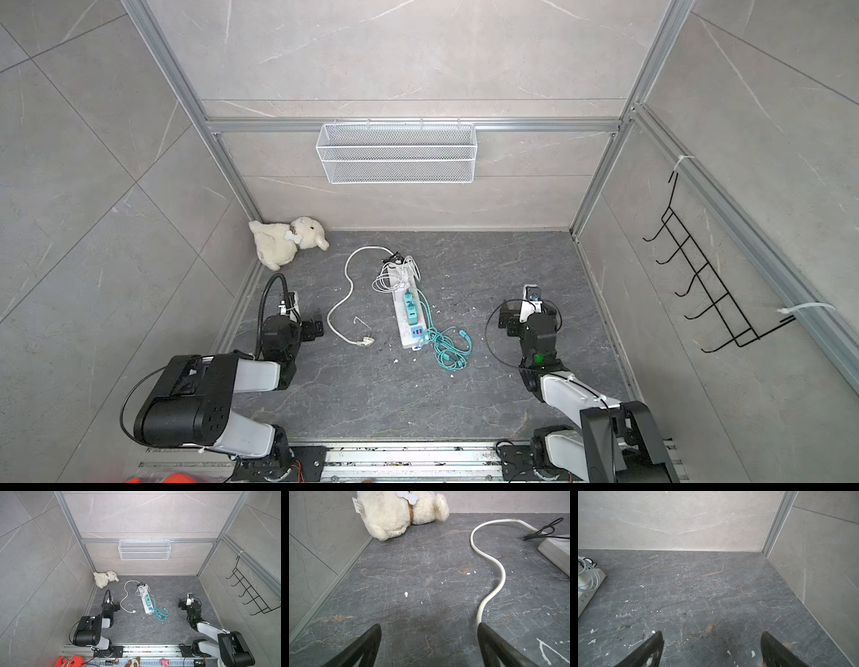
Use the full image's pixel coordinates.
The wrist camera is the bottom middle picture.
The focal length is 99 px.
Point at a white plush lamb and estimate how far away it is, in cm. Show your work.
Location: (398, 514)
Opposite edges: (361, 515), (448, 515)
Span in the image = 448 - 361 = 87 px
Real span: about 21.0 cm
Depth = focal length * real span / span in the image = 99 * 21.0 / 87 = 23.9 cm
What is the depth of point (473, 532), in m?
0.280
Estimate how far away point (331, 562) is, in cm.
26.6
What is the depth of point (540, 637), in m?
0.133
